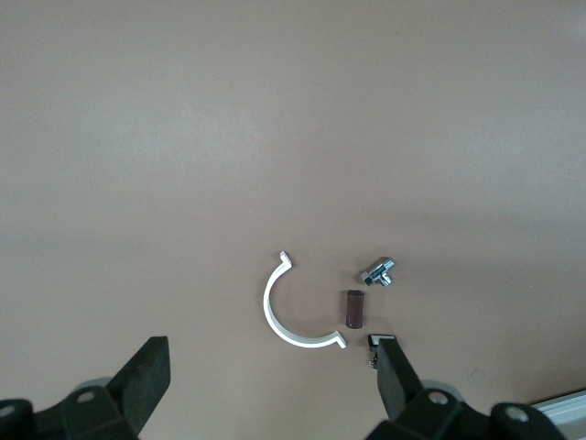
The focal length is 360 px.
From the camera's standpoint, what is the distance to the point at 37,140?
23.98 inches

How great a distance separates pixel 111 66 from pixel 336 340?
1.981ft

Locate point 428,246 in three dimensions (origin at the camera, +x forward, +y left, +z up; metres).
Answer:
(0.610, -0.228, -0.038)

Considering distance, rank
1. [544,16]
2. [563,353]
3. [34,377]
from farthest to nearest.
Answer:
[34,377] > [563,353] > [544,16]

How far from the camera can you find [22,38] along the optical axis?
1.916 feet

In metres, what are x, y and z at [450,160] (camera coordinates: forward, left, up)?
(0.587, -0.256, 0.105)

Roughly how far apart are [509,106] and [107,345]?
82.1 cm

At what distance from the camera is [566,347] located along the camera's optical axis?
0.629 metres

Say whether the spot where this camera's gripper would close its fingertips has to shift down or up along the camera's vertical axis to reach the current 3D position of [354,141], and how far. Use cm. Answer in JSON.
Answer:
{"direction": "up", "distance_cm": 19.9}

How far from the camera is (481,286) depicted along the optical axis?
618mm

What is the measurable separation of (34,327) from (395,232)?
689 millimetres

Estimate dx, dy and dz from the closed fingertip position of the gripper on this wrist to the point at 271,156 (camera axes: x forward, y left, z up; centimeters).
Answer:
(43.3, 3.1, 17.6)

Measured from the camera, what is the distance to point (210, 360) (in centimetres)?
65.9

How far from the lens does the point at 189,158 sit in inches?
23.75

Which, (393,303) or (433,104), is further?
(393,303)

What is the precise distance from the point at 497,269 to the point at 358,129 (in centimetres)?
34.1

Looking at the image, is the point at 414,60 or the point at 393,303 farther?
the point at 393,303

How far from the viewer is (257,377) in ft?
2.166

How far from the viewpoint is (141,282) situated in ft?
2.103

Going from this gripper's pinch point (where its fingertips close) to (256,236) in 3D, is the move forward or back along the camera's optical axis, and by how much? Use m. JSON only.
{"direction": "forward", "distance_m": 0.455}

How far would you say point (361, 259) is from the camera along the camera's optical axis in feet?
2.030

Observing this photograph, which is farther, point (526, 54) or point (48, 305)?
point (48, 305)

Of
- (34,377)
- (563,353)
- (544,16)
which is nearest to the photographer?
(544,16)

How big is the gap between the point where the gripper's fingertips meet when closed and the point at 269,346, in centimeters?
51.3

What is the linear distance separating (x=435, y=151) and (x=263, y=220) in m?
0.310

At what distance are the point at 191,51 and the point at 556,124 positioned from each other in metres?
0.606

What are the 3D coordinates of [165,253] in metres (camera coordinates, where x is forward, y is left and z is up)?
(0.631, 0.233, -0.052)
